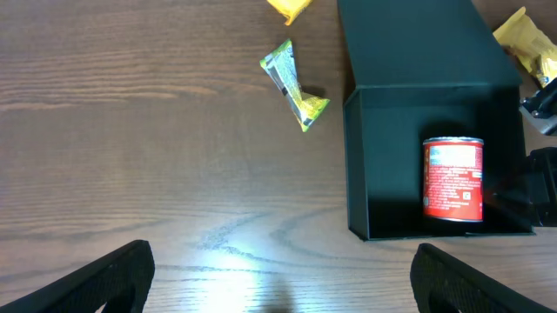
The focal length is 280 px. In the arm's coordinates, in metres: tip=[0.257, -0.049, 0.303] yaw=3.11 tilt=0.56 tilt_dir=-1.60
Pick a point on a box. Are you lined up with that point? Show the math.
Box: pixel (438, 81)
Where the gripper would land: (279, 202)
Offset right in the picture ≈ 0.187 m
Offset up in the picture ≈ 0.150 m
Picture right, in the arm's axes = (cos(yaw), sin(yaw)) = (cos(3.11), sin(3.11)) = (-1.000, 0.032)
Picture up, in the arm's axes = (-sin(yaw), cos(yaw)) = (-0.032, -1.000)
Move = offset right × picture right + offset up × picture up = 0.187 × (-1.000, 0.032) + 0.150 × (-0.032, -1.000) = (-0.192, -0.144) m
New position = tip + move = (0.257, -0.049) + (-0.192, -0.144) = (0.065, -0.193) m
Distance to move = √((-0.192)² + (-0.144)²) = 0.240 m
Lined up (within 0.02 m)? 0.240 ≥ 0.02, so no
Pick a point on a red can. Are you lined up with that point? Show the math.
Red can: pixel (453, 162)
Where the gripper would land: (279, 202)
Offset right in the picture ≈ 0.212 m
Offset up in the picture ≈ 0.055 m
Picture right, in the arm's axes = (cos(yaw), sin(yaw)) = (cos(3.11), sin(3.11)) = (-1.000, 0.032)
Picture up, in the arm's axes = (-sin(yaw), cos(yaw)) = (-0.032, -1.000)
Move = offset right × picture right + offset up × picture up = 0.212 × (-1.000, 0.032) + 0.055 × (-0.032, -1.000) = (-0.214, -0.048) m
New position = tip + move = (0.257, -0.049) + (-0.214, -0.048) = (0.043, -0.097) m
Distance to move = √((-0.214)² + (-0.048)²) = 0.219 m
Lined up (within 0.02 m)? 0.219 ≥ 0.02, so no
